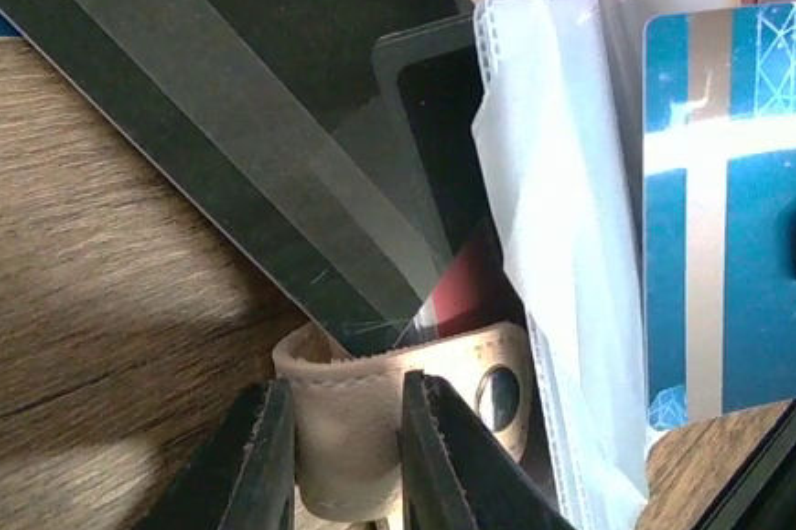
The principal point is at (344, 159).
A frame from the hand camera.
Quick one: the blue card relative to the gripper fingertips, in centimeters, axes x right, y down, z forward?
7.8, -2.5, 4.0

